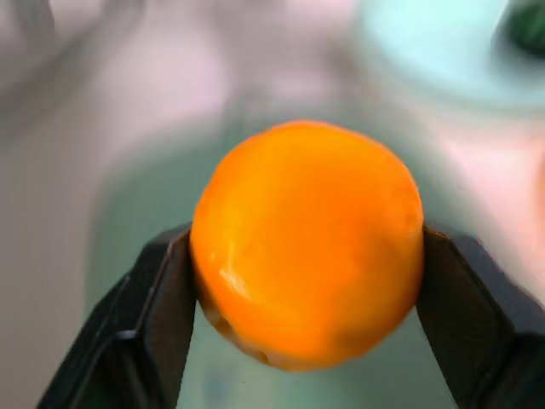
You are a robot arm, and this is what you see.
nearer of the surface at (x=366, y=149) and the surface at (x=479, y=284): the surface at (x=479, y=284)
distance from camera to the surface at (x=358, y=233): 7 cm
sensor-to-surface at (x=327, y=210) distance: 8 cm
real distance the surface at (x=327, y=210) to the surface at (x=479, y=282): 3 cm
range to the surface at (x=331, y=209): 8 cm
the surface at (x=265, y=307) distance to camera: 7 cm
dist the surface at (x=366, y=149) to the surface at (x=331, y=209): 2 cm
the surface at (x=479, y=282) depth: 6 cm
